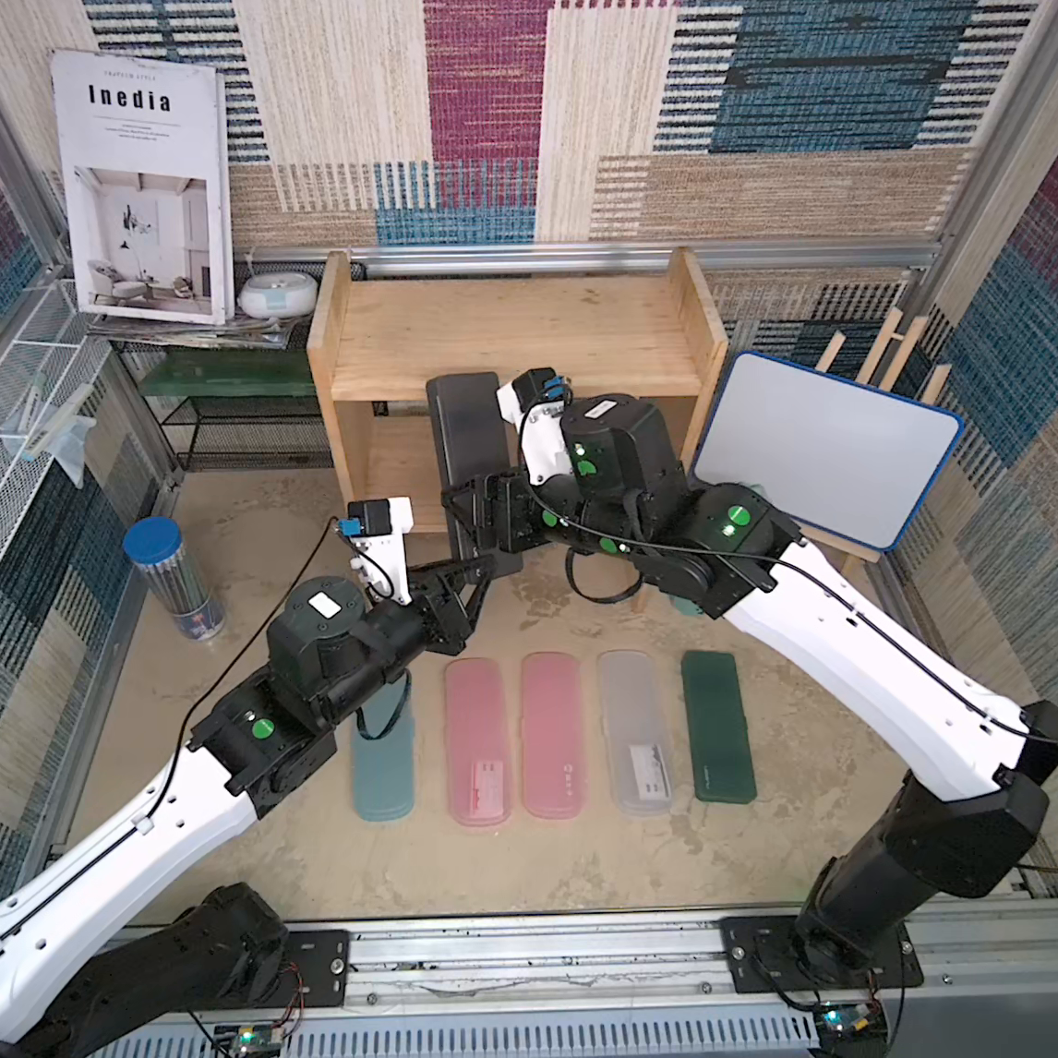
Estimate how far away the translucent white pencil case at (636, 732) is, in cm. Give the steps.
Edge pixels: (627, 649), (646, 815)
Physical size ≈ 21.8 cm
Size in the image = √((646 − 627)² + (815 − 649)²) = 167 px
Focal length ≈ 700 px
Depth = focal length × physical size ÷ size in the image = 700 × 21.8 ÷ 167 = 91.4 cm
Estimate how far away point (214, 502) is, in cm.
119.3
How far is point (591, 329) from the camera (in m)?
0.76
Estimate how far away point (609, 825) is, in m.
0.85
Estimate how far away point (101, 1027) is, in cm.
49.6
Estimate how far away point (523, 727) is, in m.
0.92
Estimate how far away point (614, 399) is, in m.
0.50
